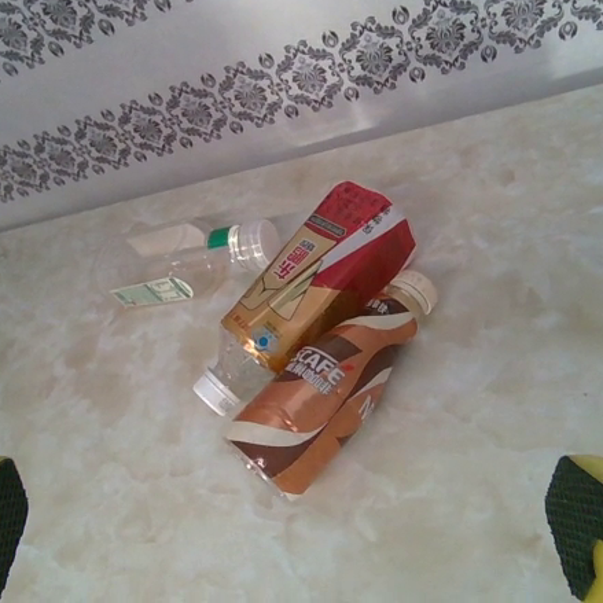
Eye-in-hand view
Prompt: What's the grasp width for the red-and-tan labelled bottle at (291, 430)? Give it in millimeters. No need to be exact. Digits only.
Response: 51

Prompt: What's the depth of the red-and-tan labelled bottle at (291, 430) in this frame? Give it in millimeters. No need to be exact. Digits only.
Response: 299

